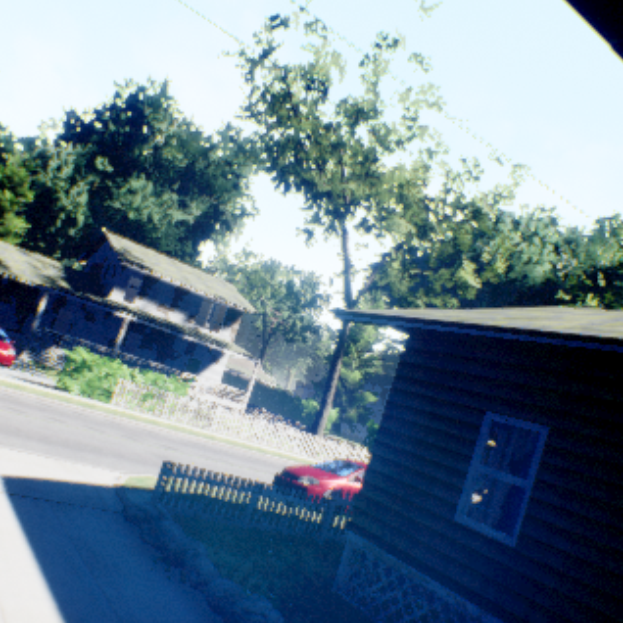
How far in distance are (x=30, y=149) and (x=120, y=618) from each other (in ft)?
205

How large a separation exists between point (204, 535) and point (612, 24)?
1129 centimetres

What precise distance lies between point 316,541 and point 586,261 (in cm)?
7549

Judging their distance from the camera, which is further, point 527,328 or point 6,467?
point 6,467

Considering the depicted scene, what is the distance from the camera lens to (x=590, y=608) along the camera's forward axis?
6905 millimetres

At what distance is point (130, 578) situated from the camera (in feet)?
25.9

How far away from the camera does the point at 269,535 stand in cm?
1253

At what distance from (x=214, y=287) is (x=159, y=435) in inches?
1096

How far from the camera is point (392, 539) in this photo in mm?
9480

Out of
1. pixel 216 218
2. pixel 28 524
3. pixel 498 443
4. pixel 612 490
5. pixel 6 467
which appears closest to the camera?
pixel 612 490

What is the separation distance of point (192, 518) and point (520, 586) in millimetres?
6349

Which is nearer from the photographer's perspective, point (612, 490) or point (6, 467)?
point (612, 490)

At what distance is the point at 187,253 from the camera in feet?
204

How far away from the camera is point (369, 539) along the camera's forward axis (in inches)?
388

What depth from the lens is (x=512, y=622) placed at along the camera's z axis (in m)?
7.55

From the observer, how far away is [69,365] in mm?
25403

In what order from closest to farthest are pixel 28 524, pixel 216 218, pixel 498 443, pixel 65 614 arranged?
pixel 65 614, pixel 28 524, pixel 498 443, pixel 216 218

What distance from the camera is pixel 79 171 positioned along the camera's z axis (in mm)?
61843

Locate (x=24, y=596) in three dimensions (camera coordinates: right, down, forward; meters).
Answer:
(-3.06, 3.05, 6.43)

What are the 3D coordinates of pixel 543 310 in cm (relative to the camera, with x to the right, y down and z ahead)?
(460, 2, 1263)

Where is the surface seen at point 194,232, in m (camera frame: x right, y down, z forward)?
(-11.65, -7.72, 62.56)

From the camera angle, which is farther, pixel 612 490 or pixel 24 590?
pixel 612 490

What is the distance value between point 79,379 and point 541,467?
71.6 feet
